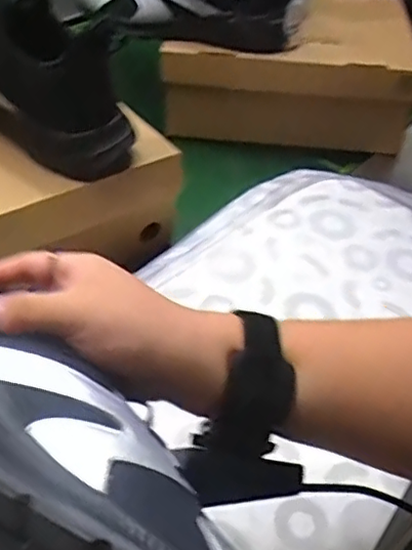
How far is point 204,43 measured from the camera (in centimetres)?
69.7

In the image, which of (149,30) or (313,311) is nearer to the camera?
(313,311)

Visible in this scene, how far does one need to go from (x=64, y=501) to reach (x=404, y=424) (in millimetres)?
176

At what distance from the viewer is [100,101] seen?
51.5 centimetres

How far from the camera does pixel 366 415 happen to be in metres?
0.321

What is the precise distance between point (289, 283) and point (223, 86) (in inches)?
10.95

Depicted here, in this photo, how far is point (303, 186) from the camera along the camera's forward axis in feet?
2.179

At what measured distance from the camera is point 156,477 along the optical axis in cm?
26.5

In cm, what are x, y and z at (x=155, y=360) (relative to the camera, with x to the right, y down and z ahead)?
(-2.5, 4.3, 31.4)

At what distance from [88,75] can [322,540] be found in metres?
0.385

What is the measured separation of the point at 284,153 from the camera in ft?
2.623

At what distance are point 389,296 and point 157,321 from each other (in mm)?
316

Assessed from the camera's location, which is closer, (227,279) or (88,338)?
(88,338)

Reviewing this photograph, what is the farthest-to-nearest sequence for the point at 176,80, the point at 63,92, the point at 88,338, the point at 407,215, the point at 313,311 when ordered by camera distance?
the point at 176,80, the point at 407,215, the point at 313,311, the point at 63,92, the point at 88,338

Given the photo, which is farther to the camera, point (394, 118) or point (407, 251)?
point (394, 118)

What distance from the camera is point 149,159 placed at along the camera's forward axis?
1.879ft

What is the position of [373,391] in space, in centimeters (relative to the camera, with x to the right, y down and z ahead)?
(8.5, 5.9, 31.9)

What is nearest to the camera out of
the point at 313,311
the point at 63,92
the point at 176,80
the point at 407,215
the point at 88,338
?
the point at 88,338

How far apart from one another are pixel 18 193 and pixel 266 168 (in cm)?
37.5

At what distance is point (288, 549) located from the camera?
40.9 cm

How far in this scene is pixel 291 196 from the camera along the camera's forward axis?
0.657m

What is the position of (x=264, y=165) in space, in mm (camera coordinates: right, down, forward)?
(76, -141, 796)

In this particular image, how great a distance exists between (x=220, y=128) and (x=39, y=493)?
1.993 feet
